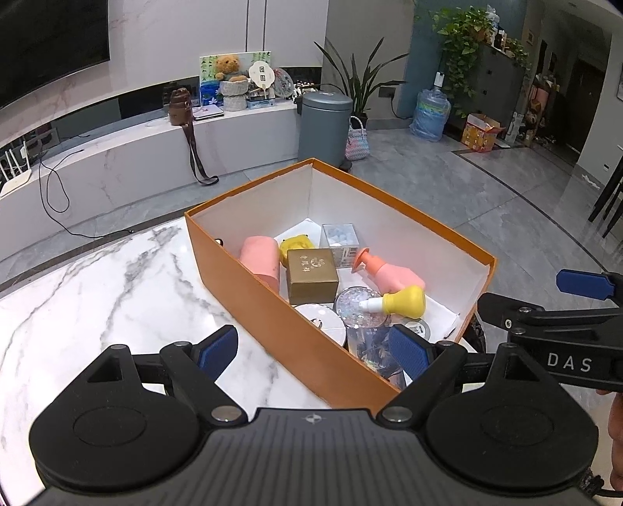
the bench at x=97, y=296 distance from lens ... 33.6 cm.
the point at x=513, y=131 camera depth ... 252.3 cm.
depth difference (the point at x=397, y=209 farther than the point at x=498, y=301) ... 21.7 cm.
more remote of the point at x=536, y=352 and the point at x=400, y=229 ... The point at x=400, y=229.
viewer distance to the point at x=435, y=378 ... 7.3 cm.
point-to-point distance the point at x=513, y=131–the point at x=498, y=301 ... 358.7 cm.
the point at x=493, y=222 depth from viewpoint ... 129.7 cm.
